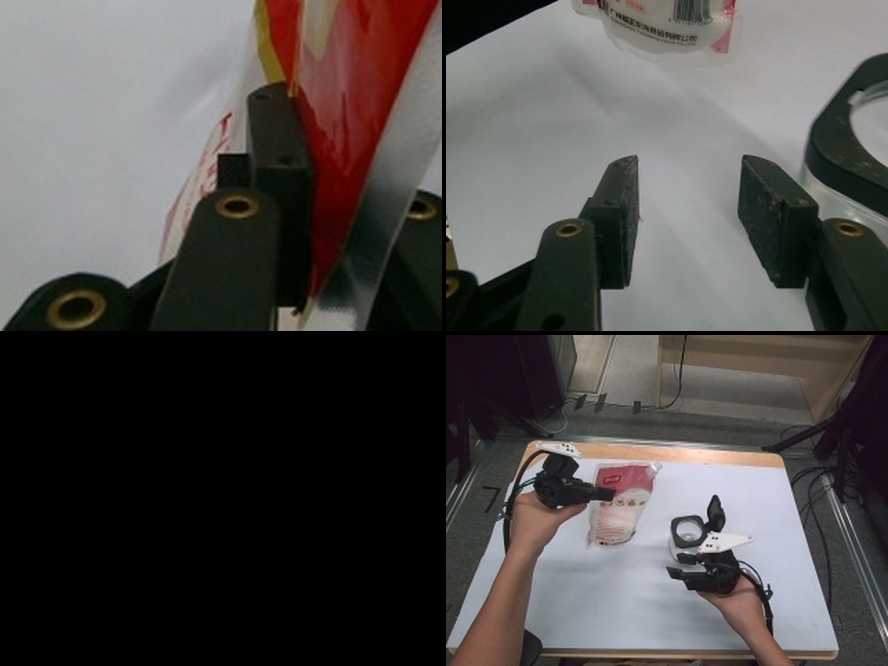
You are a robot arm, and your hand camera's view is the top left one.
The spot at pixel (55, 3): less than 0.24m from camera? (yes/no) no
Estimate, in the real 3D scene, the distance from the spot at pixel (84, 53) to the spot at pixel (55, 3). approx. 0.05m
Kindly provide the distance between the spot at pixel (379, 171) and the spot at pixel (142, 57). approx. 0.30m
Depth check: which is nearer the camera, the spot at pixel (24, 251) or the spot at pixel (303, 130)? the spot at pixel (303, 130)
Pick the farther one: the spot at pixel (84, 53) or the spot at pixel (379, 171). the spot at pixel (84, 53)
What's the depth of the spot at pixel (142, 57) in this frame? approx. 0.35m
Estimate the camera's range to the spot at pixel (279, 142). approx. 0.09m
